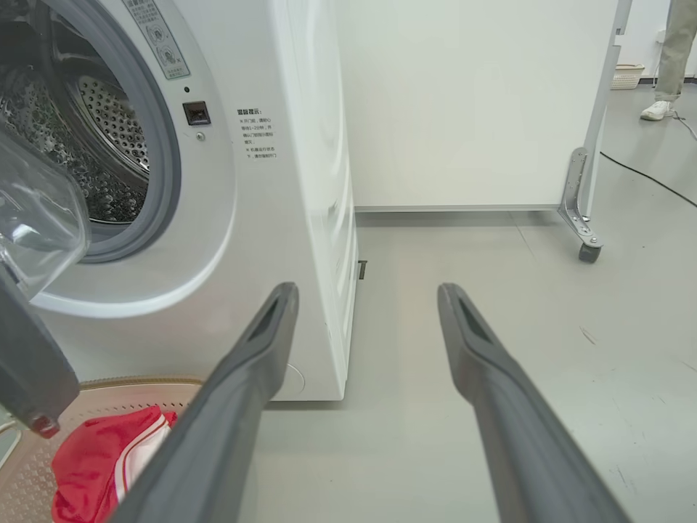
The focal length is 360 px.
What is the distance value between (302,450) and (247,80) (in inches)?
16.95

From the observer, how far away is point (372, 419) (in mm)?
494

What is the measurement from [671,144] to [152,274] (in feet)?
5.888

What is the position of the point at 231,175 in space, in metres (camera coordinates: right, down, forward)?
(-0.105, -0.077, 0.324)

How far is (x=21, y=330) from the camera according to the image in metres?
0.160

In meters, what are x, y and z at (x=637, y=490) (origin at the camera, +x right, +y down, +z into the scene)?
(0.321, 0.255, 0.383)

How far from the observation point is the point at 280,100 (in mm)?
274

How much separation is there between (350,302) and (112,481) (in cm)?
37.7

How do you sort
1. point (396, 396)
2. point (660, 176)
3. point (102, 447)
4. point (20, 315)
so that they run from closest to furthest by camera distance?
point (20, 315) < point (102, 447) < point (396, 396) < point (660, 176)

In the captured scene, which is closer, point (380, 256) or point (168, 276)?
point (168, 276)

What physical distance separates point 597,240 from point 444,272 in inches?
12.67

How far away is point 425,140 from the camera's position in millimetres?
836

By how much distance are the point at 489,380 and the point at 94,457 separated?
46.0 centimetres

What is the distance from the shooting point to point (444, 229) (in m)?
0.907

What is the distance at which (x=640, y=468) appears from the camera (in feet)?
1.316

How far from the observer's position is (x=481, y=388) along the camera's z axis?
73 millimetres

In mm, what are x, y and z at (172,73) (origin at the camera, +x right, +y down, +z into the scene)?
(-138, -148, 278)

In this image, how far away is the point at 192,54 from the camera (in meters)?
0.267

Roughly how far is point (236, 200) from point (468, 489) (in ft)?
1.329

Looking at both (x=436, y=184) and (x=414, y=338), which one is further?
(x=436, y=184)

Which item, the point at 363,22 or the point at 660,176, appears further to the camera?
the point at 660,176

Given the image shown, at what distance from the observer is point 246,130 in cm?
28.7

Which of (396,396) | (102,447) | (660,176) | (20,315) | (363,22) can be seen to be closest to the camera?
(20,315)
